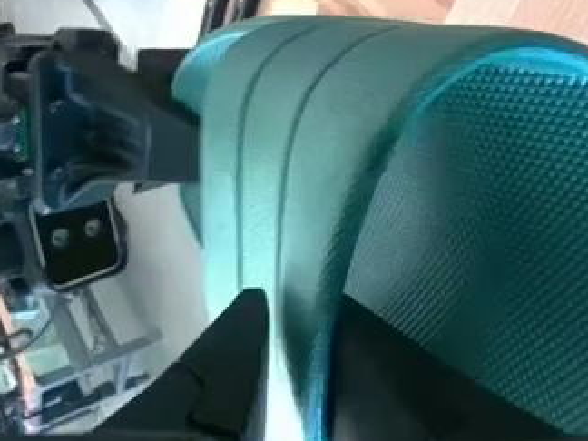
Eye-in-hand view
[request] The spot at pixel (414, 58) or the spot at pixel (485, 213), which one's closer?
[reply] the spot at pixel (414, 58)
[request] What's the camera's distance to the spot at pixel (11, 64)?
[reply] roughly 20.2 centimeters
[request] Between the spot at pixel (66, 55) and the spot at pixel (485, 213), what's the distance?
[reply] roughly 16.0 centimeters
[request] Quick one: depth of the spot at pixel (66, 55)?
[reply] roughly 20.9 centimeters
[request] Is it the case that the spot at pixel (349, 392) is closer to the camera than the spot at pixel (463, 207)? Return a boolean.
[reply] true
